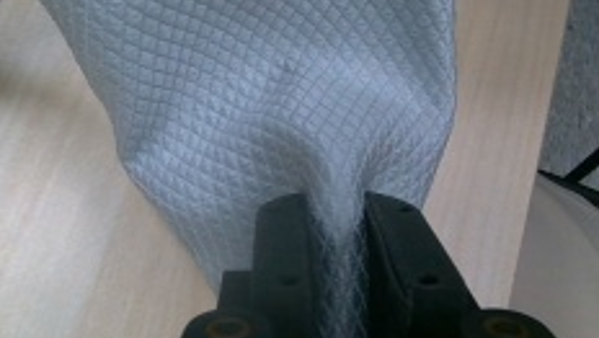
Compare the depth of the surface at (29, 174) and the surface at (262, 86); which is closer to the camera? The surface at (262, 86).
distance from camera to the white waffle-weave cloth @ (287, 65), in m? 0.097 m.
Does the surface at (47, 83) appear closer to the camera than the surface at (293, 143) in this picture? No.
